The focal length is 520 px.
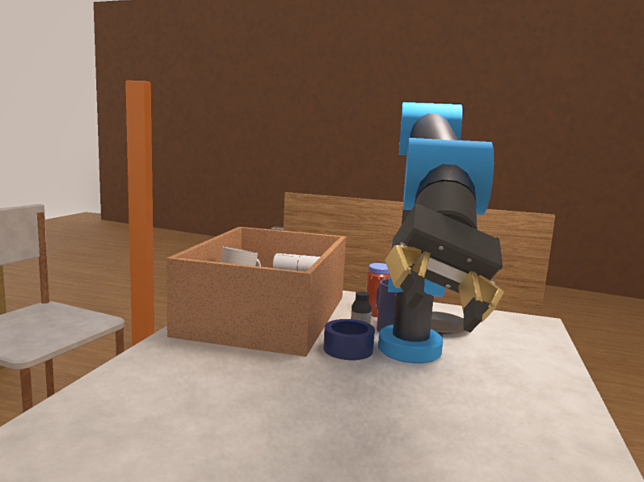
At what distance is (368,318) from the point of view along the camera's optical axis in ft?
3.704

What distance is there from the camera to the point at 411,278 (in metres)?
0.524

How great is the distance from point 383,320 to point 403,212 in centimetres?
27.1

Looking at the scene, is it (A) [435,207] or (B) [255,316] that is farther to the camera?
(B) [255,316]

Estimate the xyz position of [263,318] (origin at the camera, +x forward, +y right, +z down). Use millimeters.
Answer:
(1028, -115, 154)

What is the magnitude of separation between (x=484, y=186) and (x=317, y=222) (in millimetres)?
1192

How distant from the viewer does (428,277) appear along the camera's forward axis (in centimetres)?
58.7

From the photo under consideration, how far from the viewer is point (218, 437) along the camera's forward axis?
2.427 feet

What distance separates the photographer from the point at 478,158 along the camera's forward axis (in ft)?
2.190

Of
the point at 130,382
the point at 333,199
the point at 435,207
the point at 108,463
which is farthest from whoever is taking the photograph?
the point at 333,199

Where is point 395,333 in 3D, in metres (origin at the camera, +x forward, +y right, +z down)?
(1.056, 0.150, 0.188)

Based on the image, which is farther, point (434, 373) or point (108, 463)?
point (434, 373)

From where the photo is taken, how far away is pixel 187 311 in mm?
1062

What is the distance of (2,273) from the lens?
7.881 feet

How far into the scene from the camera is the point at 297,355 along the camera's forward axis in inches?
40.43

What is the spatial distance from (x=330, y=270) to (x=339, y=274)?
0.471ft

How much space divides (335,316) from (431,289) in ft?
1.064

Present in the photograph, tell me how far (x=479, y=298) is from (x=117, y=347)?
1688mm

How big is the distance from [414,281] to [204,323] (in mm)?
646

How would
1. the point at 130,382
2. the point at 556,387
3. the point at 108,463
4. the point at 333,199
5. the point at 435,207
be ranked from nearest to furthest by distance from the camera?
the point at 435,207
the point at 108,463
the point at 130,382
the point at 556,387
the point at 333,199

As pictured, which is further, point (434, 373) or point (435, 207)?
point (434, 373)

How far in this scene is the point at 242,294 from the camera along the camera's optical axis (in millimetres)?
1028

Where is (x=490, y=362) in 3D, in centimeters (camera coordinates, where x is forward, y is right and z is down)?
(104.4, 34.0, 24.4)
